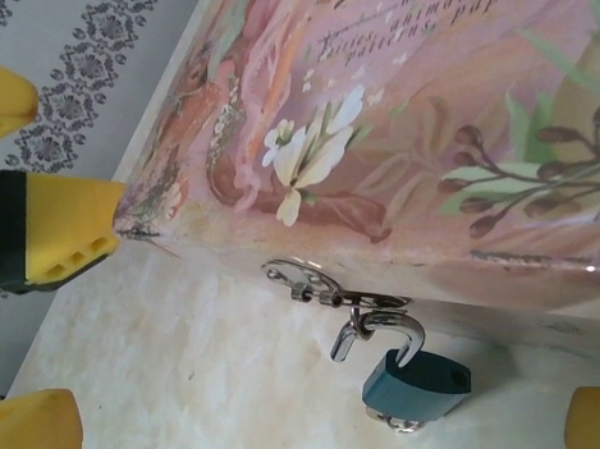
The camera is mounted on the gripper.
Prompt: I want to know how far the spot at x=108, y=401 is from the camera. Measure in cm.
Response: Its depth is about 35.6cm.

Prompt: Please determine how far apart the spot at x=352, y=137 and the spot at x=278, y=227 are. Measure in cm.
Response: ~2.4cm

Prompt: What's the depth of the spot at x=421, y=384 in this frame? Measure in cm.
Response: Estimated at 13.6cm.

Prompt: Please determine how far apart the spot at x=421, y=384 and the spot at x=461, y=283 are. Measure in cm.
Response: Straight line: 7.1cm.

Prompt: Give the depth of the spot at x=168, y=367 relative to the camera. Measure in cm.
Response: 30.7cm, roughly.

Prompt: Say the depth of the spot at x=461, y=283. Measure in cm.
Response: 7.5cm, roughly.

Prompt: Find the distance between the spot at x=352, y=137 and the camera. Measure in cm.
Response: 10.0cm.

